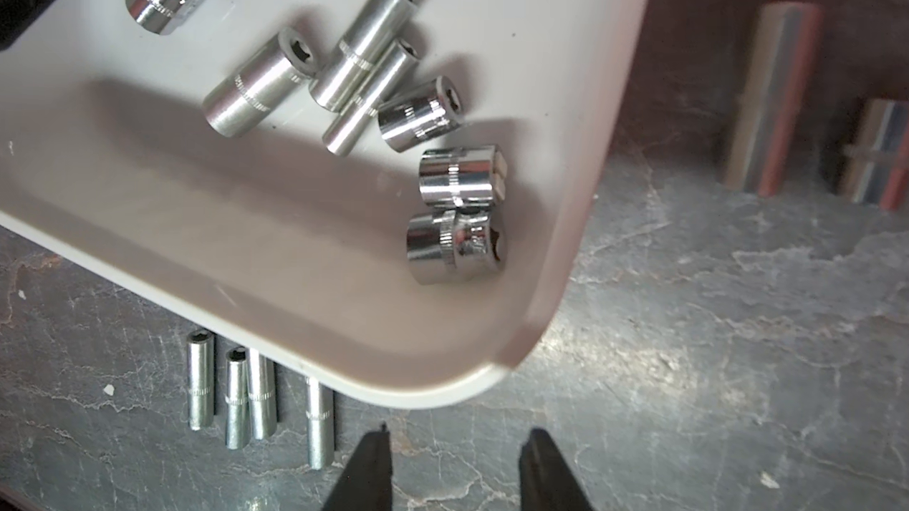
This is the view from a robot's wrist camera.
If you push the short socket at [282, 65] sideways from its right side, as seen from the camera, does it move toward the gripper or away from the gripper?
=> Away from the gripper
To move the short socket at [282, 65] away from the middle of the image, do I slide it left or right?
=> Left
